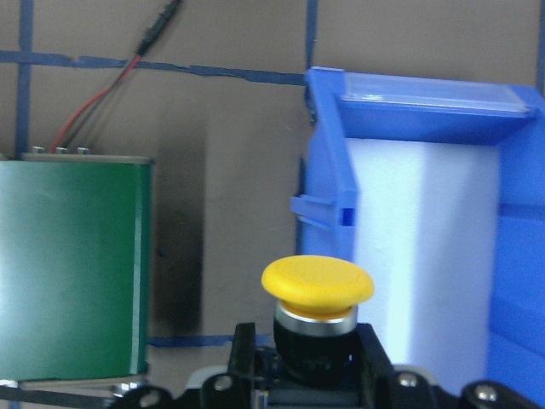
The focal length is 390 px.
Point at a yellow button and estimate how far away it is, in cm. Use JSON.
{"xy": [317, 285], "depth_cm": 13.8}
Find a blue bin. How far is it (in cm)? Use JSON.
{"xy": [356, 106], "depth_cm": 30.2}
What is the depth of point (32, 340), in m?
0.263
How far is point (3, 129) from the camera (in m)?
0.314
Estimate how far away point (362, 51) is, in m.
0.353
